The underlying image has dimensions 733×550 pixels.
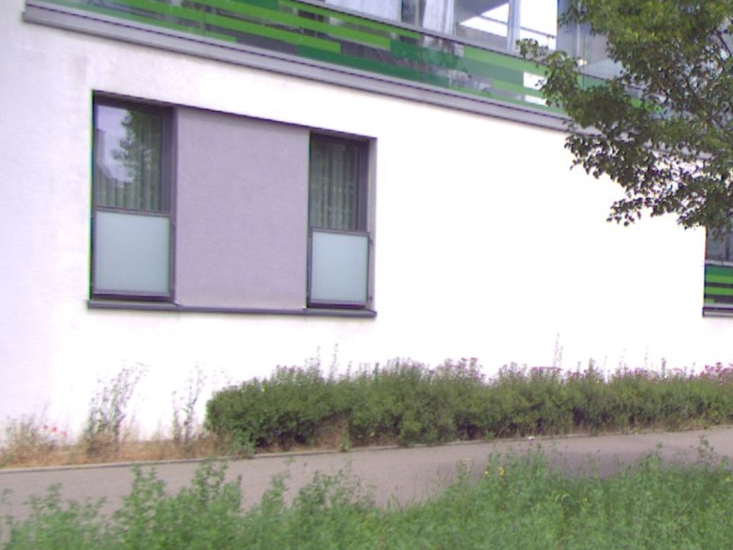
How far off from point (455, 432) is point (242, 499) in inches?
169

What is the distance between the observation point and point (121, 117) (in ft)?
39.2

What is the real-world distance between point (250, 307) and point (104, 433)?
2433mm

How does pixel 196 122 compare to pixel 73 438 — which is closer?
pixel 73 438

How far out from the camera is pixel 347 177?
1329 cm

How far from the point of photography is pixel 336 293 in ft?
41.8

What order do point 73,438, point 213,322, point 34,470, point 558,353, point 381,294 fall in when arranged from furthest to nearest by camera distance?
1. point 558,353
2. point 381,294
3. point 213,322
4. point 73,438
5. point 34,470

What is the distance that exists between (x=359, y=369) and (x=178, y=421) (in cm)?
284

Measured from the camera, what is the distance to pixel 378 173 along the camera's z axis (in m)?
13.0

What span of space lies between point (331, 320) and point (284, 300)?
66cm

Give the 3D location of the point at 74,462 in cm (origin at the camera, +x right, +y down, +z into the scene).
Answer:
(-279, 178, 984)

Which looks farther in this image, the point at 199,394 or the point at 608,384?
the point at 608,384

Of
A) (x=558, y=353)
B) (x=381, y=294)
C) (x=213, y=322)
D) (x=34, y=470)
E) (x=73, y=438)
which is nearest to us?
(x=34, y=470)

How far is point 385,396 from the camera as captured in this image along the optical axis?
1153 centimetres

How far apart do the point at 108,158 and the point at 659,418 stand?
8100mm

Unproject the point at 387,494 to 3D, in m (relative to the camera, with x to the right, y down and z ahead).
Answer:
(0.18, 1.85, 8.32)

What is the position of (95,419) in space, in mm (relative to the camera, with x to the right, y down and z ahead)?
(-2757, 1472, 10501)

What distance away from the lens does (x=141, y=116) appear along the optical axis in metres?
12.1

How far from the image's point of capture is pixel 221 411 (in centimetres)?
1069

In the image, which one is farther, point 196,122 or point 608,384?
point 608,384

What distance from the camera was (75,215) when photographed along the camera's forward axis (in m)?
11.3

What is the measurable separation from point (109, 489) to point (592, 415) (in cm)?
678

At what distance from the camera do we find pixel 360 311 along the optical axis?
503 inches
